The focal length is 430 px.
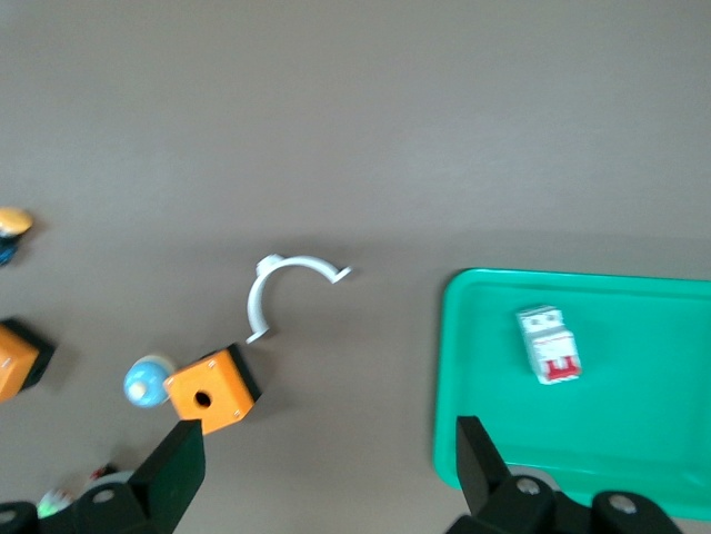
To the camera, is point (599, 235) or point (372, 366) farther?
point (372, 366)

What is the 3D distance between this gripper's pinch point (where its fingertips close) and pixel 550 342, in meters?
0.335

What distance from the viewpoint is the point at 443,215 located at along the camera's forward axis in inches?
19.18

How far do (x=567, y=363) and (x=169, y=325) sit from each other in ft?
1.563

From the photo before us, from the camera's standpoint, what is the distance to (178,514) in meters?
0.129

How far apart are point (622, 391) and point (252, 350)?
1.454ft

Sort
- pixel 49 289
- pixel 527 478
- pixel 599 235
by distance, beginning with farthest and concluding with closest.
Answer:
pixel 49 289
pixel 599 235
pixel 527 478

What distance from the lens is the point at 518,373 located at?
0.502m

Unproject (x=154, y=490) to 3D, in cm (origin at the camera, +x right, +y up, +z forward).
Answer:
(-5.4, -5.9, 11.4)

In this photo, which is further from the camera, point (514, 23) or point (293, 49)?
point (293, 49)

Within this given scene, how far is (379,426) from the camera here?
54.0 cm

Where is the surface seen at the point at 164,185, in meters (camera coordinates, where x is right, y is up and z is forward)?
(-0.240, 0.104, 0.532)

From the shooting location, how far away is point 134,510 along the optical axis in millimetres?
98

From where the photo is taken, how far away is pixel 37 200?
56.3 centimetres

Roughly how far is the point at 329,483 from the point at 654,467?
0.392 meters

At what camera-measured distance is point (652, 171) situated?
17.64 inches

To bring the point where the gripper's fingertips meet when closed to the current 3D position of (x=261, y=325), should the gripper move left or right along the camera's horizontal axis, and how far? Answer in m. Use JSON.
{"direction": "left", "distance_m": 0.107}

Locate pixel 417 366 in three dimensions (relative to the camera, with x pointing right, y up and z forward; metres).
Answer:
(0.071, -0.118, 0.520)

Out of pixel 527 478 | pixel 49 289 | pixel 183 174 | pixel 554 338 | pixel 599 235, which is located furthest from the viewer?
pixel 49 289

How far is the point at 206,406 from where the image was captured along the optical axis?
50.3 centimetres

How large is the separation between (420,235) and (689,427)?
0.374m

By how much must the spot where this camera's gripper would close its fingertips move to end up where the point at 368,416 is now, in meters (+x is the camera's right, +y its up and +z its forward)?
(0.023, -0.126, 0.376)

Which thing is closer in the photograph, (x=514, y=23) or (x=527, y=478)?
(x=527, y=478)

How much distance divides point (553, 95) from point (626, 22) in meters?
0.094

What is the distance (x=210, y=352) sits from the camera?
22.01 inches

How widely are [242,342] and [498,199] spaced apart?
0.355 metres

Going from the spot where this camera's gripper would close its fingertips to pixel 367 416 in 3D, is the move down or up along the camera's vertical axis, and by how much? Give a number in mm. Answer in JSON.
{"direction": "down", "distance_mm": 126}
